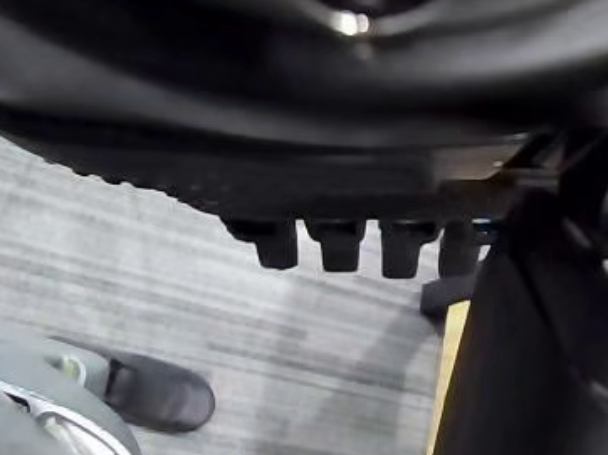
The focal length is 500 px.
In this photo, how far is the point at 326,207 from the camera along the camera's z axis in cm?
8.3

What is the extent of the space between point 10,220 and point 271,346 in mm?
310

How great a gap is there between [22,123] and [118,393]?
493 millimetres

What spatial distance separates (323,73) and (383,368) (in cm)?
61.4

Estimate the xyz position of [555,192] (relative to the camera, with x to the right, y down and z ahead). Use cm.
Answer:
(3.1, -0.5, 6.0)

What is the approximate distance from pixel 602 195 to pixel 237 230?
0.265 feet

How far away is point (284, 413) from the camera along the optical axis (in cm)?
58.4

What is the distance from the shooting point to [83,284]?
0.589 m

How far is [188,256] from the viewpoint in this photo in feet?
2.024

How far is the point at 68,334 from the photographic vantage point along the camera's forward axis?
575mm

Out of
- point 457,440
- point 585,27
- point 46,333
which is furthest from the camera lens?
point 46,333

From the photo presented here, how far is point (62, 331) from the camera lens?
574 millimetres

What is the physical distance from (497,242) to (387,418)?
596 millimetres

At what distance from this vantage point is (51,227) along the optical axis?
1.974ft

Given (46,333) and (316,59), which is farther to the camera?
(46,333)

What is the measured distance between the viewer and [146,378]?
0.511 meters

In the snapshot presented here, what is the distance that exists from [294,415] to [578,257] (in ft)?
1.917

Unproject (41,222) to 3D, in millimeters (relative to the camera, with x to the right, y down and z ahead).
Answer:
(-284, -1, 602)

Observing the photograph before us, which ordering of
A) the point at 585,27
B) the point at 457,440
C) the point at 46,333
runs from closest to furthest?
the point at 585,27 → the point at 457,440 → the point at 46,333

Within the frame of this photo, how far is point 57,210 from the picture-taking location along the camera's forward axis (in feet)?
1.996

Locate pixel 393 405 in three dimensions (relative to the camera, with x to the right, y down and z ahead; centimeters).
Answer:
(11.4, 22.8, 61.0)

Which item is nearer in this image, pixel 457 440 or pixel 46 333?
pixel 457 440

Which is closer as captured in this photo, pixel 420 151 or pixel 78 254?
pixel 420 151
